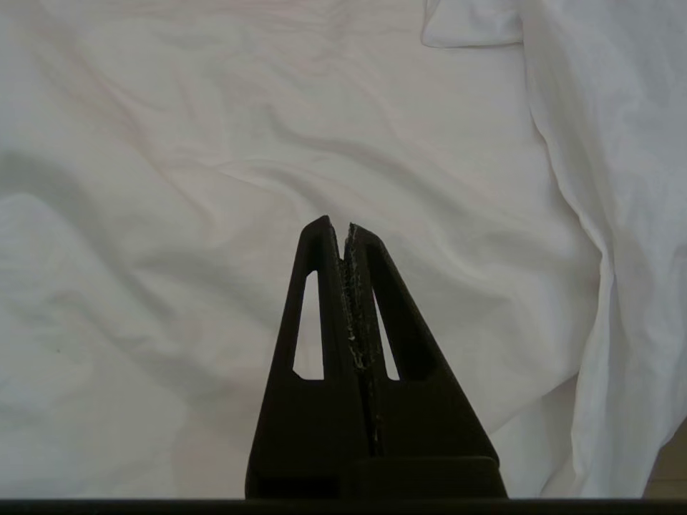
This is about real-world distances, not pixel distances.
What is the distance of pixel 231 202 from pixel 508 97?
0.691 feet

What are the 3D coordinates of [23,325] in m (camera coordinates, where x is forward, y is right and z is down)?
(0.308, -0.225, 0.048)

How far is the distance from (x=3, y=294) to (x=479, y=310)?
328 mm

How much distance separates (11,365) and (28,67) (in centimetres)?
23.9

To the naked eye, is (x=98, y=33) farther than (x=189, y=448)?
Yes

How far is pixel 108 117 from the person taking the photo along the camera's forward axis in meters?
0.338

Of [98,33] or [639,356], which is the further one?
[98,33]

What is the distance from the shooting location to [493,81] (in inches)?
13.44

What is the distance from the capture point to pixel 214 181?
12.81 inches

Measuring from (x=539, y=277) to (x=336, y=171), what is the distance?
15.3 centimetres

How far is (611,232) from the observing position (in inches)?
12.12

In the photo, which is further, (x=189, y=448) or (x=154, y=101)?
(x=154, y=101)

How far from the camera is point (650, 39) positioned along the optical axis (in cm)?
32.0

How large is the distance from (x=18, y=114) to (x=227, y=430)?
28.3cm

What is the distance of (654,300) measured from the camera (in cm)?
29.0

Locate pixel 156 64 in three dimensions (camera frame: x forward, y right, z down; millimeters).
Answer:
(357, -149, -154)

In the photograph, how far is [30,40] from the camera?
35.6 cm

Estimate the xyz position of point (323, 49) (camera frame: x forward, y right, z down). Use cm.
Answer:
(34.5, -1.5, -15.5)

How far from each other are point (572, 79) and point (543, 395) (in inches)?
8.08

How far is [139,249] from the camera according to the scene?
0.313 meters

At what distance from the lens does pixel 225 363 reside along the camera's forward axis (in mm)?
295
